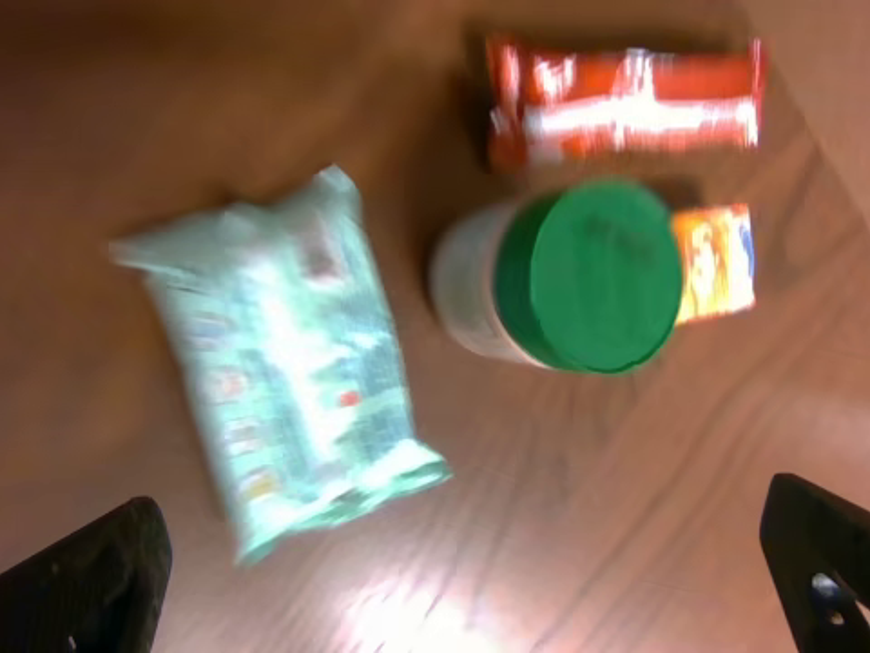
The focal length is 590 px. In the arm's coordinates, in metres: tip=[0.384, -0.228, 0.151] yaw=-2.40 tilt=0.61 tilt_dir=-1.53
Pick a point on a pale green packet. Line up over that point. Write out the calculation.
Pale green packet: pixel (287, 381)
Where the gripper would land: (297, 418)
Error right in the image ≈ -0.004 m
Error up in the image ≈ 0.015 m
Image right, in the arm's axes = (cos(yaw), sin(yaw)) = (cos(-2.40), sin(-2.40)) = (-0.737, -0.675)
Image up, in the arm's axes = (-sin(yaw), cos(yaw)) = (0.675, -0.737)
Move = error right · image right + error up · image up = -0.004 · (-0.737, -0.675) + 0.015 · (0.675, -0.737) = (0.013, -0.008) m
Target = tip + move = (0.384, -0.228) + (0.013, -0.008) = (0.397, -0.236) m
Distance to move = √(0.013² + (-0.008)²) = 0.015 m
Lined up to begin with (within 0.02 m)? 0.015 < 0.02, so yes
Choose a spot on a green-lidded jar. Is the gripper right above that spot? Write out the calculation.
Green-lidded jar: pixel (586, 280)
Where the gripper would land: (297, 418)
Error right in the image ≈ 0.083 m
Error up in the image ≈ 0.052 m
Image right, in the arm's axes = (cos(yaw), sin(yaw)) = (cos(-2.40), sin(-2.40)) = (-0.737, -0.675)
Image up, in the arm's axes = (-sin(yaw), cos(yaw)) = (0.675, -0.737)
Move = error right · image right + error up · image up = 0.083 · (-0.737, -0.675) + 0.052 · (0.675, -0.737) = (-0.026, -0.094) m
Target = tip + move = (0.384, -0.228) + (-0.026, -0.094) = (0.358, -0.322) m
Distance to move = √((-0.026)² + (-0.094)²) = 0.098 m
Lined up (within 0.02 m)? 0.098 ≥ 0.02, so no
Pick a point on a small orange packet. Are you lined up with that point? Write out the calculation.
Small orange packet: pixel (715, 258)
Where the gripper would land: (297, 418)
Error right in the image ≈ 0.201 m
Error up in the image ≈ 0.073 m
Image right, in the arm's axes = (cos(yaw), sin(yaw)) = (cos(-2.40), sin(-2.40)) = (-0.737, -0.675)
Image up, in the arm's axes = (-sin(yaw), cos(yaw)) = (0.675, -0.737)
Move = error right · image right + error up · image up = 0.201 · (-0.737, -0.675) + 0.073 · (0.675, -0.737) = (-0.099, -0.189) m
Target = tip + move = (0.384, -0.228) + (-0.099, -0.189) = (0.285, -0.417) m
Distance to move = √((-0.099)² + (-0.189)²) = 0.213 m
Lined up (within 0.02 m)? 0.213 ≥ 0.02, so no
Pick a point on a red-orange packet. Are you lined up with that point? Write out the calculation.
Red-orange packet: pixel (624, 100)
Where the gripper would land: (297, 418)
Error right in the image ≈ 0.146 m
Error up in the image ≈ 0.144 m
Image right, in the arm's axes = (cos(yaw), sin(yaw)) = (cos(-2.40), sin(-2.40)) = (-0.737, -0.675)
Image up, in the arm's axes = (-sin(yaw), cos(yaw)) = (0.675, -0.737)
Move = error right · image right + error up · image up = 0.146 · (-0.737, -0.675) + 0.144 · (0.675, -0.737) = (-0.010, -0.205) m
Target = tip + move = (0.384, -0.228) + (-0.010, -0.205) = (0.374, -0.433) m
Distance to move = √((-0.010)² + (-0.205)²) = 0.205 m
Lined up (within 0.02 m)? 0.205 ≥ 0.02, so no
